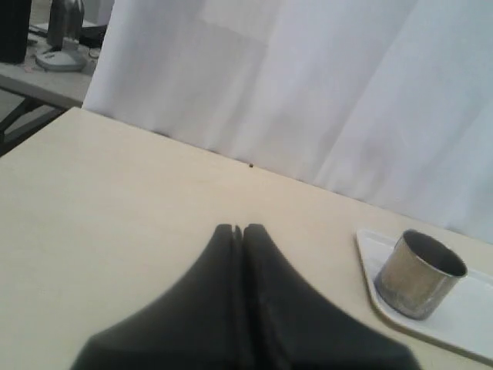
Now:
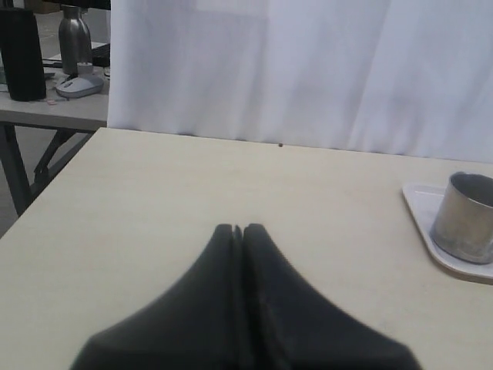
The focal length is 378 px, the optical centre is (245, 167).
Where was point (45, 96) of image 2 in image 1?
[22, 62]
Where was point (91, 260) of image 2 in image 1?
[39, 242]
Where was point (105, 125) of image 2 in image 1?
[79, 105]
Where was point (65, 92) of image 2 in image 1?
[44, 62]
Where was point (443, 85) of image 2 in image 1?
[410, 146]
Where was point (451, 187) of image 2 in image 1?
[402, 242]
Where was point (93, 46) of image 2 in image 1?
[84, 25]
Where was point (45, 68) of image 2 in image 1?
[29, 35]
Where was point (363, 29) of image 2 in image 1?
[352, 77]
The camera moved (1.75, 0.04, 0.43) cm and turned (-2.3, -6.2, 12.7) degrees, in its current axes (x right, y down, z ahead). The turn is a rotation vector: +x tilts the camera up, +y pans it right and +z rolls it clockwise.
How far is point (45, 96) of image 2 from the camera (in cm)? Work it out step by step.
Same point in image 1: (22, 62)
Lens distortion: small
Without the rotation = (22, 62) rotated by (2.3, 6.2, -12.7) degrees = (54, 97)
Shift in x = 54 - 45 = 9 px, too small to triangulate
Depth ~ 78.4 cm
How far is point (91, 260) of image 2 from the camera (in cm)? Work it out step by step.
Same point in image 1: (39, 242)
Lens distortion: small
Without the rotation = (39, 242) rotated by (2.3, 6.2, -12.7) degrees = (109, 260)
Shift in x = 109 - 91 = 18 px
Pixels from centre = 109 - 245 = -136 px
Depth = (focal length * move right - pixels from centre * move ahead) / shift = (378 * 1.75 - (-136) * 0.43) / 18 = (661.5 - (-58.48)) / 18 = 719.98 / 18 = 40.0 cm
